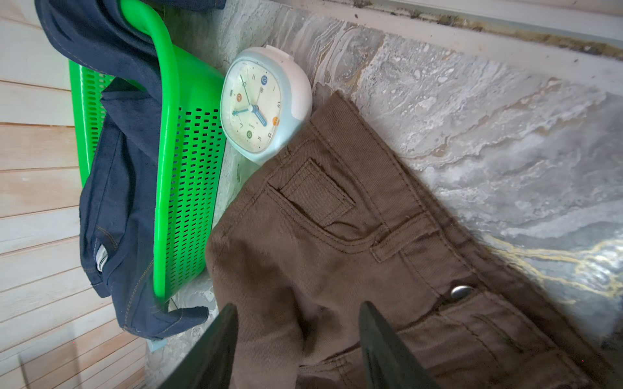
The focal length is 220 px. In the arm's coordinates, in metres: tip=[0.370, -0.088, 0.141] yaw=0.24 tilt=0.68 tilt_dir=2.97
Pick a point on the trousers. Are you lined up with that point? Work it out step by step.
Trousers: at (334, 232)
Spot straight below the gripper: (374, 229)
Error right in the picture ≈ -0.034 m
Error up in the picture ≈ -0.008 m
Picture right, in the arm's axes = (cos(yaw), sin(yaw)) = (cos(0.24), sin(0.24)) = (0.971, 0.238)
Picture up, in the arm's axes = (-sin(yaw), cos(yaw)) = (-0.238, 0.971)
Move = error right × picture right + error up × picture up = -0.034 × (0.971, 0.238) + (-0.008) × (-0.238, 0.971) = (-0.031, -0.016) m
Target = tip + move = (0.370, -0.088) + (-0.031, -0.016) = (0.339, -0.104) m
Distance to move = √((-0.031)² + (-0.016)²) = 0.035 m
Lined up (within 0.02 m)? 0.035 ≥ 0.02, so no
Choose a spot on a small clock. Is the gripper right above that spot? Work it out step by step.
Small clock: at (267, 89)
Spot straight below the gripper: (374, 229)
Error right in the picture ≈ -0.095 m
Error up in the picture ≈ 0.111 m
Picture right, in the arm's axes = (cos(yaw), sin(yaw)) = (cos(0.24), sin(0.24)) = (0.971, 0.238)
Picture up, in the arm's axes = (-sin(yaw), cos(yaw)) = (-0.238, 0.971)
Move = error right × picture right + error up × picture up = -0.095 × (0.971, 0.238) + 0.111 × (-0.238, 0.971) = (-0.119, 0.085) m
Target = tip + move = (0.370, -0.088) + (-0.119, 0.085) = (0.251, -0.003) m
Distance to move = √((-0.119)² + 0.085²) = 0.146 m
Lined up (within 0.02 m)? 0.146 ≥ 0.02, so no
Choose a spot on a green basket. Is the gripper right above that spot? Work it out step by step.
Green basket: at (191, 130)
Spot straight below the gripper: (374, 229)
Error right in the picture ≈ -0.176 m
Error up in the picture ≈ 0.079 m
Picture right, in the arm's axes = (cos(yaw), sin(yaw)) = (cos(0.24), sin(0.24)) = (0.971, 0.238)
Picture up, in the arm's axes = (-sin(yaw), cos(yaw)) = (-0.238, 0.971)
Move = error right × picture right + error up × picture up = -0.176 × (0.971, 0.238) + 0.079 × (-0.238, 0.971) = (-0.190, 0.035) m
Target = tip + move = (0.370, -0.088) + (-0.190, 0.035) = (0.180, -0.053) m
Distance to move = √((-0.190)² + 0.035²) = 0.193 m
Lined up (within 0.02 m)? 0.193 ≥ 0.02, so no
